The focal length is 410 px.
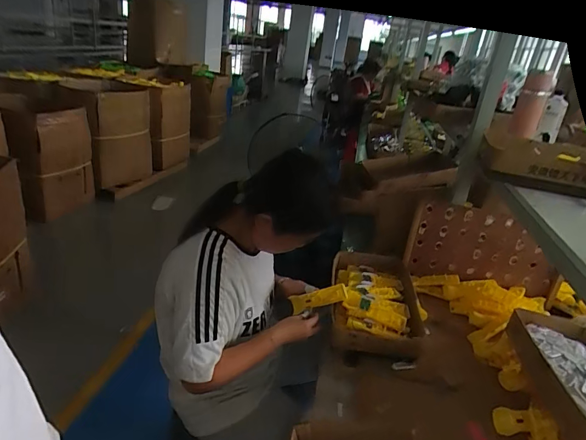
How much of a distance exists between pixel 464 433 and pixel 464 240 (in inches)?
25.29

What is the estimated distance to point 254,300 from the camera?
98.4 centimetres

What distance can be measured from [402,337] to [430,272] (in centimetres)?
44.0

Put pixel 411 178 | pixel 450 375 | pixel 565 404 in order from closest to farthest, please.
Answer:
pixel 565 404, pixel 450 375, pixel 411 178

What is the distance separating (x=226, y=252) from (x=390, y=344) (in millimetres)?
456

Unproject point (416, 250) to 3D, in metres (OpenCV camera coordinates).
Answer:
(0.411, 0.101, 1.366)

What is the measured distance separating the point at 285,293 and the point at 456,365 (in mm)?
483

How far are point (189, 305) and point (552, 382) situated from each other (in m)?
0.762

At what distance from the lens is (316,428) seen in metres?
0.761

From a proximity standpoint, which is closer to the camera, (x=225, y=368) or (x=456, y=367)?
(x=225, y=368)

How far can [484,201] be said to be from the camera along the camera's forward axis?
132.0cm

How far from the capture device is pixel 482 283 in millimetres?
1304

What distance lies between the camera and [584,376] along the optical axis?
0.852 metres

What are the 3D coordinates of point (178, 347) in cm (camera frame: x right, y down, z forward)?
(-25.3, 28.1, 90.8)

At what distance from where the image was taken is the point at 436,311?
1.249m

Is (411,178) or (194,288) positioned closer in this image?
(194,288)

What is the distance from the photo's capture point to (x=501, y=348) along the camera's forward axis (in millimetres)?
1070

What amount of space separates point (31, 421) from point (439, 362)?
0.988 m

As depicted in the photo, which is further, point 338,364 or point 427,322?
point 427,322

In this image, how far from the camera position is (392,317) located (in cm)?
105.5

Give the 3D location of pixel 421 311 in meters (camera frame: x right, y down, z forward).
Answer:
(0.370, 0.264, 1.188)

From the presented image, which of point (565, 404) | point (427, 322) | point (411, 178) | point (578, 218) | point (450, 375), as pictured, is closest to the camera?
point (565, 404)

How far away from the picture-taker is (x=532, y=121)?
1.240m
